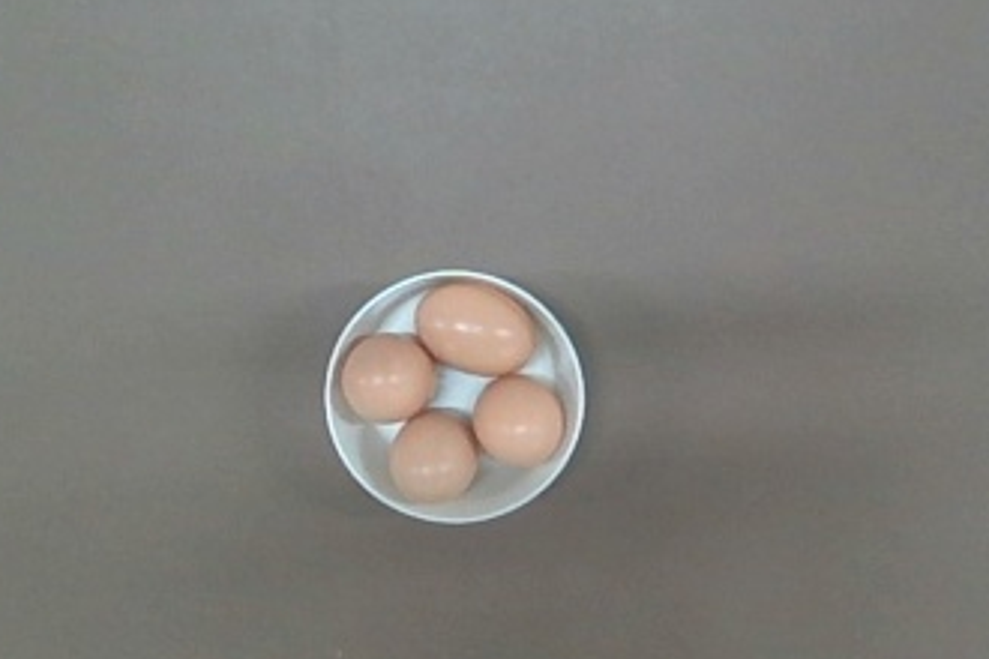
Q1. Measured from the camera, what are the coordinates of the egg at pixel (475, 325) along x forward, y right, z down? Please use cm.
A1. (53.1, -2.9, -0.1)

